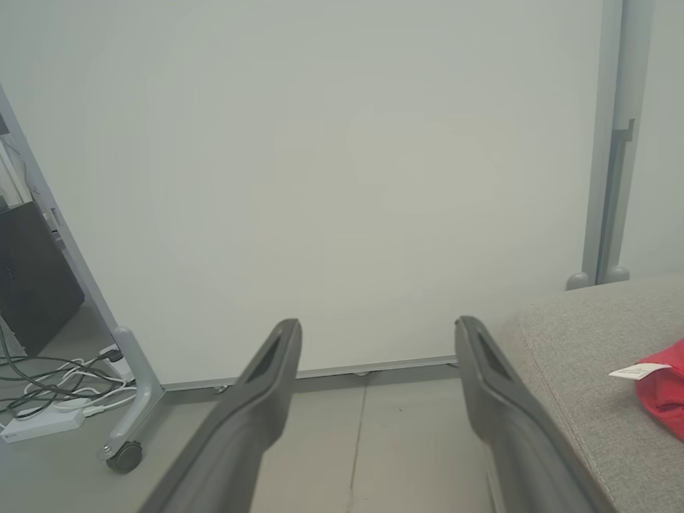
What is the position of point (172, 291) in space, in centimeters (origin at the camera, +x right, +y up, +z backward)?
(-34.6, -7.4, -80.3)

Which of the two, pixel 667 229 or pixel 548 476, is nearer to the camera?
pixel 548 476

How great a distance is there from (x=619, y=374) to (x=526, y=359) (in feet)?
0.42

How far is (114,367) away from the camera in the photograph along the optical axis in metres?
1.14

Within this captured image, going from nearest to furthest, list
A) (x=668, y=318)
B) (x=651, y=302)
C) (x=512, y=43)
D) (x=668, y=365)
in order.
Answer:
(x=668, y=365) → (x=668, y=318) → (x=651, y=302) → (x=512, y=43)

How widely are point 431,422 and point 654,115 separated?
0.67 meters

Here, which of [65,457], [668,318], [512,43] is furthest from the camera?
[65,457]

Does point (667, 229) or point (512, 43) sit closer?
point (512, 43)

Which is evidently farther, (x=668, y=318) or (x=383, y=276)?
(x=383, y=276)

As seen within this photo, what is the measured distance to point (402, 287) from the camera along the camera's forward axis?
74.6cm

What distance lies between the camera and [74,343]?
4.665ft

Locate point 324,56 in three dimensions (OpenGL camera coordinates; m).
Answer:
(-0.024, 0.306, -0.619)

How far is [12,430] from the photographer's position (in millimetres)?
949

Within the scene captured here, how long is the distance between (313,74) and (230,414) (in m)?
0.64

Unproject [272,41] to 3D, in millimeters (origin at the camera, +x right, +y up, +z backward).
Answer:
(-104, 326, -620)

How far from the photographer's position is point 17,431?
940 millimetres

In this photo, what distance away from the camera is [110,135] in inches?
27.50

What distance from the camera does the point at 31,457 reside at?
86.8 centimetres

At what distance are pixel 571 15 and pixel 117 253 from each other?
88.2cm

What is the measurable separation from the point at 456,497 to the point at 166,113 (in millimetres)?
797

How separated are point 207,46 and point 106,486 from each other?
2.741 ft

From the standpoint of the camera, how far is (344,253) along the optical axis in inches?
28.86

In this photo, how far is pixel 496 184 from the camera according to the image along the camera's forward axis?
2.155ft
